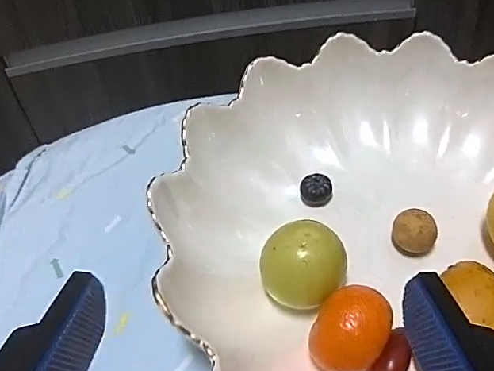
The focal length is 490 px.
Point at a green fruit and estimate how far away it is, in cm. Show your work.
Position in the image: (303, 264)
Opposite edges: (269, 297), (334, 232)
Apparent size = sqrt((334 - 269)^2 + (297 - 232)^2) = 92 px
Physical size ≈ 4.8 cm
Depth = focal length * physical size / apparent size = 490 * 4.8 / 92 = 25.6 cm
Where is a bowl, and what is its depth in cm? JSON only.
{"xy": [418, 96], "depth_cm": 33.5}
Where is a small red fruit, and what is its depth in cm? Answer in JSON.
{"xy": [392, 360], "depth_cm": 22.2}
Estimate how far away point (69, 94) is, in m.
0.674
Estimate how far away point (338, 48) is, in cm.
33.6
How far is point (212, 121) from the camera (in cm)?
30.3
